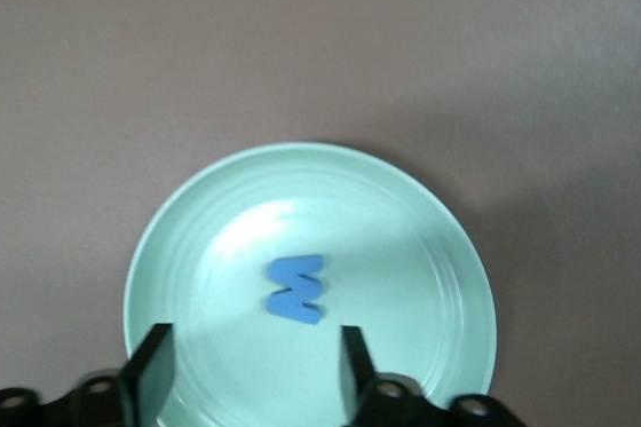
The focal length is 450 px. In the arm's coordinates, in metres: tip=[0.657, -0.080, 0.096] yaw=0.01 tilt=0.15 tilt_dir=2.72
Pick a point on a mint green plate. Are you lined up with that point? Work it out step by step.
Mint green plate: pixel (255, 395)
Spot straight below the gripper: (288, 296)
Gap right in the picture ≈ -0.022 m
Gap up in the picture ≈ -0.061 m
Picture right, in the arm's axes = (cos(yaw), sin(yaw)) = (cos(0.01), sin(0.01)) = (1.000, 0.010)
Picture up, in the arm's axes = (-sin(yaw), cos(yaw)) = (-0.010, 1.000)
Move = gap right * picture right + gap up * picture up = -0.022 * (1.000, 0.010) + (-0.061) * (-0.010, 1.000) = (-0.021, -0.061) m
Goal = tip + move = (0.657, -0.080) + (-0.021, -0.061) = (0.636, -0.141) m
Distance to move = sqrt((-0.021)^2 + (-0.061)^2) = 0.065 m
Lined up (within 0.02 m)? 0.065 >= 0.02, so no
